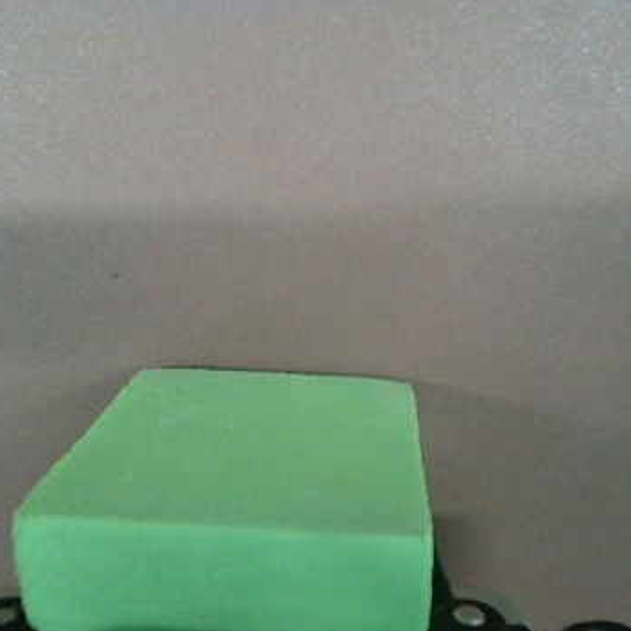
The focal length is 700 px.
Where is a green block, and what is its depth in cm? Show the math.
Location: (230, 504)
Edges: (26, 501), (429, 516)
Span in pixels = √((429 − 26)² + (516 − 501)²) = 403 px
Physical span ≈ 5.9 cm
Depth = focal length × physical span ÷ span in pixels = 700 × 5.9 ÷ 403 = 10.2 cm
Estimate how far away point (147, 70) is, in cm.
14.0
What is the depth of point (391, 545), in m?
0.095
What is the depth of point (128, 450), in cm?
11.5
